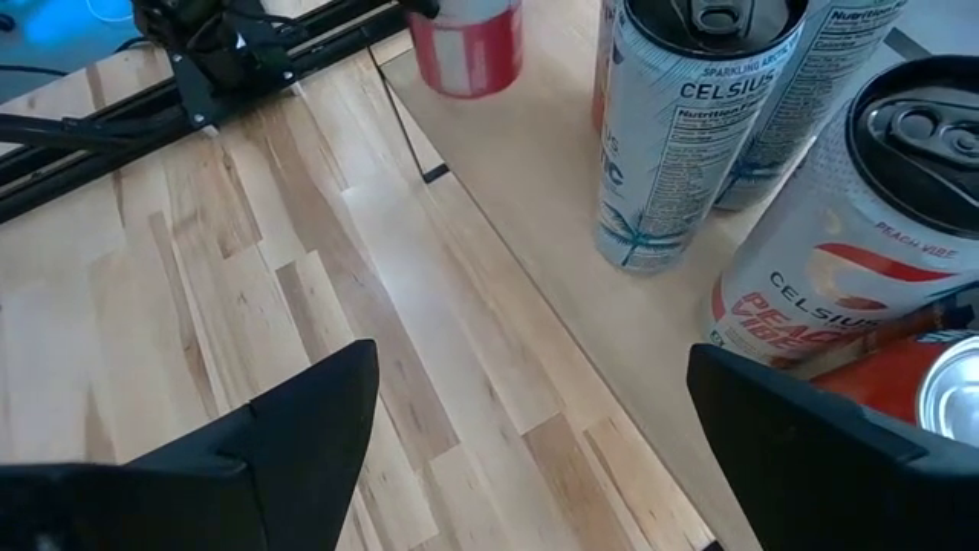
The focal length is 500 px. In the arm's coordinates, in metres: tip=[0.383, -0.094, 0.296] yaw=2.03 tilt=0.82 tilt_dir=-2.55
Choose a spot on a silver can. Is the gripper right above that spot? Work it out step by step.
Silver can: pixel (701, 51)
Where the gripper would land: (567, 470)
Error right in the picture ~ 0.048 m
Error up in the picture ~ 0.090 m
Picture right, in the arm's axes = (cos(yaw), sin(yaw)) = (cos(2.03), sin(2.03)) = (-0.443, 0.896)
Picture up, in the arm's axes = (-sin(yaw), cos(yaw)) = (-0.896, -0.443)
Move = error right * picture right + error up * picture up = 0.048 * (-0.443, 0.896) + 0.090 * (-0.896, -0.443) = (-0.102, 0.003) m
Target = tip + move = (0.383, -0.094) + (-0.102, 0.003) = (0.281, -0.091) m
Length of the move = sqrt((-0.102)**2 + 0.003**2) = 0.102 m
Lined up (within 0.02 m)? 0.102 >= 0.02, so no
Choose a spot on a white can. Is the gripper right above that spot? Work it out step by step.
White can: pixel (861, 245)
Where the gripper would land: (567, 470)
Error right in the picture ~ 0.085 m
Error up in the picture ~ 0.034 m
Picture right, in the arm's axes = (cos(yaw), sin(yaw)) = (cos(2.03), sin(2.03)) = (-0.443, 0.896)
Picture up, in the arm's axes = (-sin(yaw), cos(yaw)) = (-0.896, -0.443)
Move = error right * picture right + error up * picture up = 0.085 * (-0.443, 0.896) + 0.034 * (-0.896, -0.443) = (-0.068, 0.061) m
Target = tip + move = (0.383, -0.094) + (-0.068, 0.061) = (0.315, -0.033) m
Length of the move = sqrt((-0.068)**2 + 0.061**2) = 0.091 m
Lined up (within 0.02 m)? 0.091 >= 0.02, so no
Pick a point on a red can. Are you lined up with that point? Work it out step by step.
Red can: pixel (467, 40)
Where the gripper would land: (567, 470)
Error right in the picture ~ -0.038 m
Error up in the picture ~ 0.195 m
Picture right, in the arm's axes = (cos(yaw), sin(yaw)) = (cos(2.03), sin(2.03)) = (-0.443, 0.896)
Picture up, in the arm's axes = (-sin(yaw), cos(yaw)) = (-0.896, -0.443)
Move = error right * picture right + error up * picture up = -0.038 * (-0.443, 0.896) + 0.195 * (-0.896, -0.443) = (-0.158, -0.120) m
Target = tip + move = (0.383, -0.094) + (-0.158, -0.120) = (0.225, -0.214) m
Length of the move = sqrt((-0.158)**2 + (-0.120)**2) = 0.198 m
Lined up (within 0.02 m)? 0.198 >= 0.02, so no
